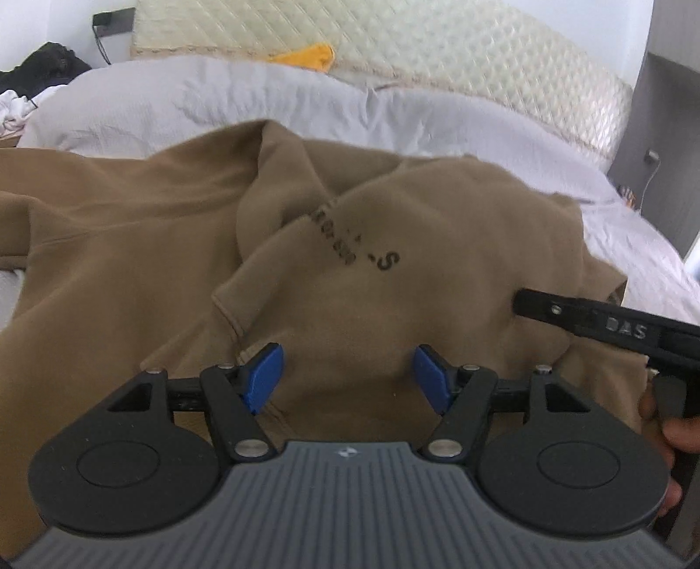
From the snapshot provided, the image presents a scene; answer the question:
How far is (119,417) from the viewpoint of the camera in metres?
0.062

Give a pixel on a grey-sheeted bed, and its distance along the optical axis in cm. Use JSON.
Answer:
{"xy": [502, 127], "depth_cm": 57.1}

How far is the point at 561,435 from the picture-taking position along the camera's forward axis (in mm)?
58

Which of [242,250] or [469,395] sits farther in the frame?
[242,250]

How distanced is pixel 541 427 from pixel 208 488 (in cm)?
7.4

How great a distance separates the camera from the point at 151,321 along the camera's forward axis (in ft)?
0.619

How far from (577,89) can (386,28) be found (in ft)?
2.227

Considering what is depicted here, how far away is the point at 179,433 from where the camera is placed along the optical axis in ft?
0.203

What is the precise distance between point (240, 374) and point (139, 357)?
0.114 m

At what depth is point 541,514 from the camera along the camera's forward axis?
0.128 ft

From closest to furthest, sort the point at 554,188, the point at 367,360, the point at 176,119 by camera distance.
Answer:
the point at 367,360, the point at 176,119, the point at 554,188

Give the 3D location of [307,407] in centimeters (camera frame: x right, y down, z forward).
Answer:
(-2.4, 6.6, 15.9)

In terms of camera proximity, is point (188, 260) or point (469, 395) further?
point (188, 260)

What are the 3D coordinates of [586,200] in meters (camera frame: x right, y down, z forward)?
(0.584, -0.196, 0.652)

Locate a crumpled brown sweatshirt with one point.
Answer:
[393,244]

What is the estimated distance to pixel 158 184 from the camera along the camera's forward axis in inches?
12.80

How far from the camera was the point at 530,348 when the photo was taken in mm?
179

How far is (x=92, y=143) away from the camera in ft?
1.240

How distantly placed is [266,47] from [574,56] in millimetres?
948
